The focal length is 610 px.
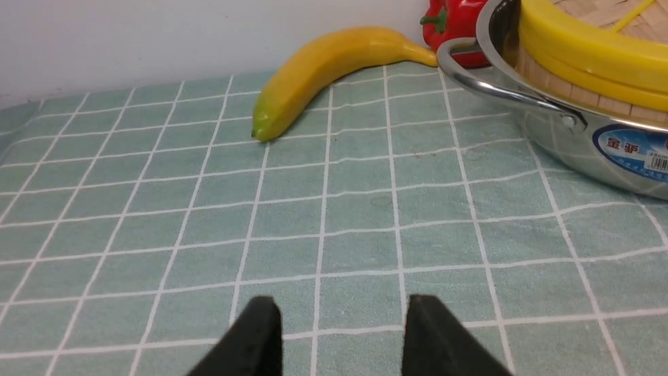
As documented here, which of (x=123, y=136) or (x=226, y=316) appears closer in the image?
(x=226, y=316)

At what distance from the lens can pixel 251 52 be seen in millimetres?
570

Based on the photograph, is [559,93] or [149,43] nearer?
[559,93]

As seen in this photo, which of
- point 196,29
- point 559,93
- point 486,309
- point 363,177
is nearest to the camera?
point 486,309

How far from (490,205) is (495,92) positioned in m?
0.08

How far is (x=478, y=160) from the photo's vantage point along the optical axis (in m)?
0.41

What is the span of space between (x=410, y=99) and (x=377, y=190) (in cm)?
11.6

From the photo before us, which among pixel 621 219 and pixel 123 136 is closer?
pixel 621 219

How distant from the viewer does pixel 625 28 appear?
0.32 m

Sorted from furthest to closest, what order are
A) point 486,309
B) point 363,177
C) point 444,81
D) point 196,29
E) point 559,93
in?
point 196,29, point 444,81, point 363,177, point 559,93, point 486,309

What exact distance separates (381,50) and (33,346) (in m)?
0.35

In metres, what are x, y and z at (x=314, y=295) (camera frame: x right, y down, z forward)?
(-0.011, 0.059, 0.336)

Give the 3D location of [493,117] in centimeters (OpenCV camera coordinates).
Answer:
(11.7, -5.2, 45.3)

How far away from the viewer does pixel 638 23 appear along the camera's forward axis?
1.042ft

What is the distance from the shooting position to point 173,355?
0.32 metres

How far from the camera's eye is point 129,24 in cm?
55.2

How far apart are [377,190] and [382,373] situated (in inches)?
5.55

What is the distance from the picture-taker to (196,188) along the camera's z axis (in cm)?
43.4

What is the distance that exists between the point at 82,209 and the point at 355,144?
19.9 centimetres

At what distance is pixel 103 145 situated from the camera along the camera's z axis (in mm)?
502

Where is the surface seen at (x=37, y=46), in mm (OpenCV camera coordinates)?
(-272, -130, 565)

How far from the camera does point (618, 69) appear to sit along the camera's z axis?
0.995 ft

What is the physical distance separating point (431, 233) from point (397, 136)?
4.35 inches
